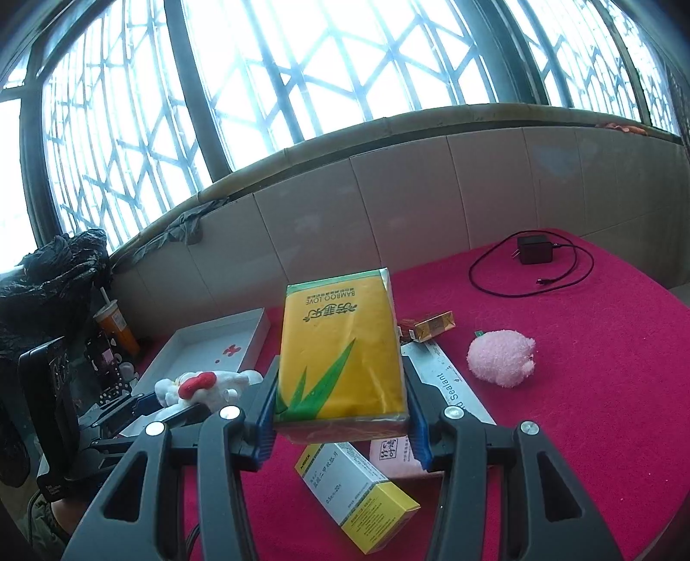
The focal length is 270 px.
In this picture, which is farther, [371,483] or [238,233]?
[238,233]

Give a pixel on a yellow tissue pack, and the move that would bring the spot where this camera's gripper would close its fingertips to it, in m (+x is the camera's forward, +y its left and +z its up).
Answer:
(340, 350), offset (-0.030, 0.002, 0.015)

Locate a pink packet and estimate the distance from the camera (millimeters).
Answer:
(392, 452), 183 millimeters

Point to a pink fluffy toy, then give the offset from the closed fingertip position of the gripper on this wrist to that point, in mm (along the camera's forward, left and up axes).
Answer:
(502, 355), offset (93, -157, -26)

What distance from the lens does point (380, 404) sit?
0.08 m

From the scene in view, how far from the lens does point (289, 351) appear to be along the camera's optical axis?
10.3 cm

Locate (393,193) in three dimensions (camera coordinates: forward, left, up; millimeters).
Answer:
(479, -99, 190)

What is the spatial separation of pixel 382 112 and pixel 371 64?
6.25 inches

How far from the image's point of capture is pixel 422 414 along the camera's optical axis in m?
0.08

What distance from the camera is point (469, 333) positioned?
12.72 inches

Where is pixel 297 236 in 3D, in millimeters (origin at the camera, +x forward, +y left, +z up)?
(519, 88, 112)

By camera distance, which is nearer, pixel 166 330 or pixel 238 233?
pixel 238 233

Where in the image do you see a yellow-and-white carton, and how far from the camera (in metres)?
(357,496), 0.158 metres

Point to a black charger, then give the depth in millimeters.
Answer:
(535, 250), 378 millimeters

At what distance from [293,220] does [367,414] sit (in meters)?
0.47

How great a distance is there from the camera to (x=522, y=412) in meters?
0.20

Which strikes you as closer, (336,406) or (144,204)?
(336,406)

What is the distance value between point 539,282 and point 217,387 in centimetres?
44.6

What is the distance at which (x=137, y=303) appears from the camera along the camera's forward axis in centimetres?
59.3

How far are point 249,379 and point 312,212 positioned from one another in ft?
1.18

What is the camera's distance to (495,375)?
0.733ft

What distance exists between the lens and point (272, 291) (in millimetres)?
574
